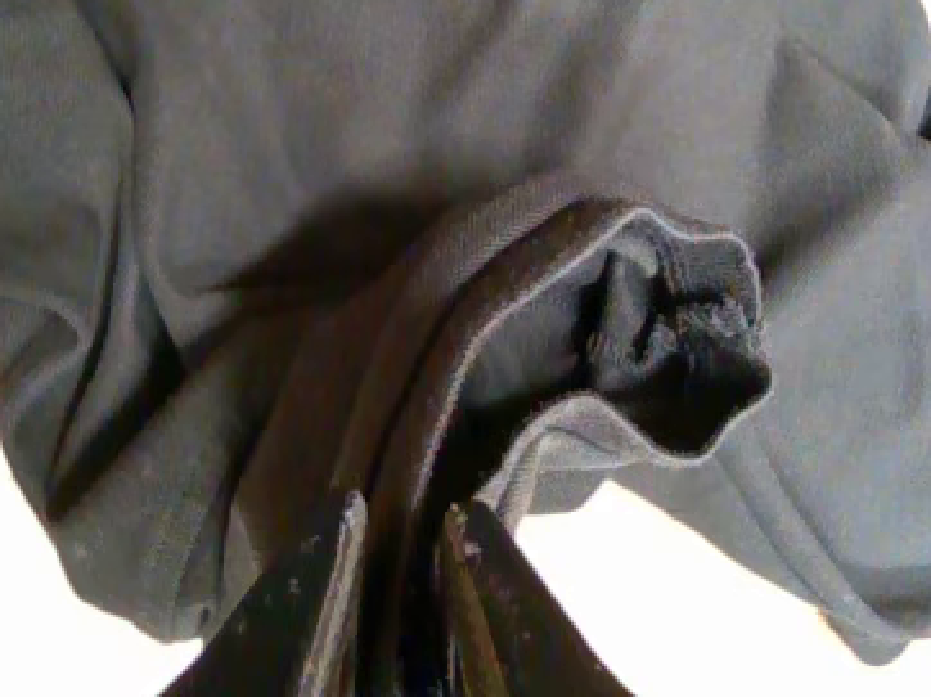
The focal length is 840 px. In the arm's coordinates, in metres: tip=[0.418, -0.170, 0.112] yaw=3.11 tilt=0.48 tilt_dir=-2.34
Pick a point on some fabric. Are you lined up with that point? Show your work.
Fabric: at (402, 93)
Spot straight below the gripper: (264, 345)
Gap right in the image ≈ 0.035 m
Gap up in the image ≈ 0.056 m
Image right, in the arm's axes = (cos(yaw), sin(yaw)) = (cos(3.11), sin(3.11)) = (-1.000, 0.032)
Image up, in the arm's axes = (-sin(yaw), cos(yaw)) = (-0.032, -1.000)
Move = gap right × image right + gap up × image up = 0.035 × (-1.000, 0.032) + 0.056 × (-0.032, -1.000) = (-0.037, -0.055) m
Goal = tip + move = (0.418, -0.170) + (-0.037, -0.055) = (0.381, -0.225) m
Length of the move = √((-0.037)² + (-0.055)²) = 0.066 m
Lined up (within 0.02 m)? 0.066 ≥ 0.02, so no
